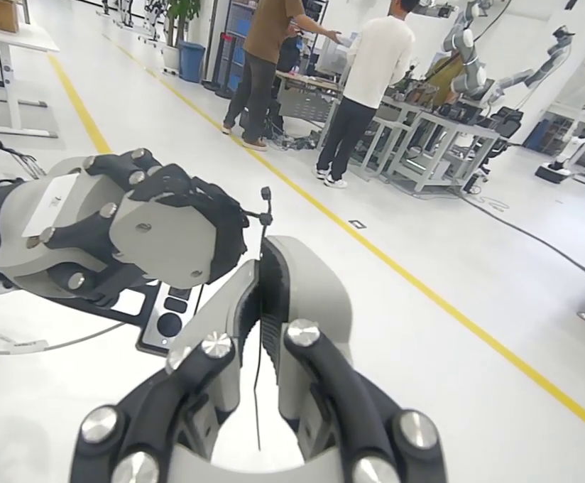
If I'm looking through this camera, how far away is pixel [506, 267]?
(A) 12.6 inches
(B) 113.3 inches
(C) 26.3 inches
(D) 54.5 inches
B
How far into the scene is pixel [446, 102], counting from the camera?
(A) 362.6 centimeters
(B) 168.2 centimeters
A
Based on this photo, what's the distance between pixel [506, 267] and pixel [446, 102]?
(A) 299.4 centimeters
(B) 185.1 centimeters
B
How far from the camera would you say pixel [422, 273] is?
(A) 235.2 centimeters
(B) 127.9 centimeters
A
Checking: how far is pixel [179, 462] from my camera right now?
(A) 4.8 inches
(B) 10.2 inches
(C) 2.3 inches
C
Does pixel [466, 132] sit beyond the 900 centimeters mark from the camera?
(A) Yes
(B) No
B
